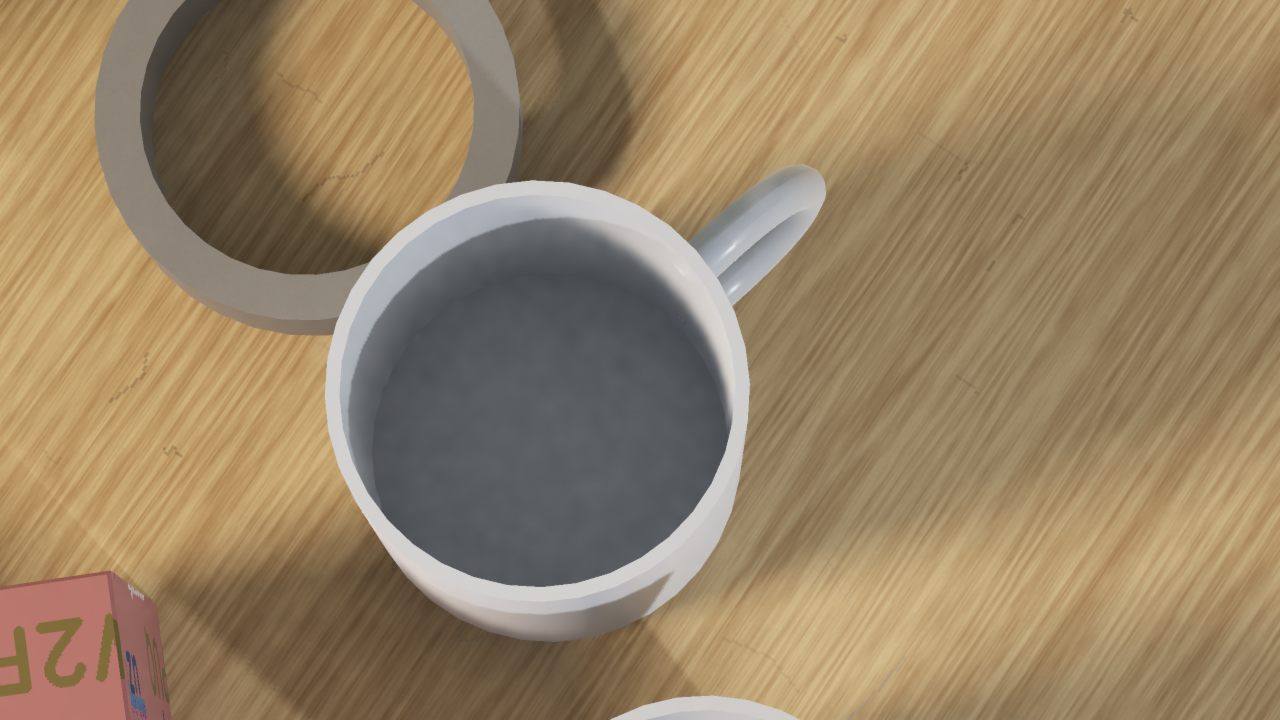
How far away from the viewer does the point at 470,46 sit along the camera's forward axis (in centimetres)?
100.2

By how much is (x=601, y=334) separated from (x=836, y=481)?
64 millimetres

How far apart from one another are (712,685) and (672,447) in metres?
0.06

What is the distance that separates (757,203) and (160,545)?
0.17 m

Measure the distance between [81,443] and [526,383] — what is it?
0.10 metres

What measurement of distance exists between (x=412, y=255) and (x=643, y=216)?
52 mm

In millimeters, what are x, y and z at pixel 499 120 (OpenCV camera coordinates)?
(-32, -54, 1000)

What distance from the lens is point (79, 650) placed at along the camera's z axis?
922 millimetres

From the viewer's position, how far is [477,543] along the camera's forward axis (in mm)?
1007

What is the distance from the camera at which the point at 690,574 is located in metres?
0.99

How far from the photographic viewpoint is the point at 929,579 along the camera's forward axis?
3.310ft

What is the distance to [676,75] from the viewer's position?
102.6cm

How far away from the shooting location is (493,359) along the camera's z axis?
1013mm

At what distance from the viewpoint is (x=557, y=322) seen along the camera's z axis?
3.326 feet

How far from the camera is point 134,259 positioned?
1020mm

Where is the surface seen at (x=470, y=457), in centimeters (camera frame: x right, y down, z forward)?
(-3.9, 2.2, 100.9)

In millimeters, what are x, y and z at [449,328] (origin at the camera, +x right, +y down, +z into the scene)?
(-44, -7, 1014)

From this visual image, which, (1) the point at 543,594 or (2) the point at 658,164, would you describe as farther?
(2) the point at 658,164

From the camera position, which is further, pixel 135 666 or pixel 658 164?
pixel 658 164

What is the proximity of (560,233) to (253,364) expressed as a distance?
9.6 centimetres

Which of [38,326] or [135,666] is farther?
[38,326]
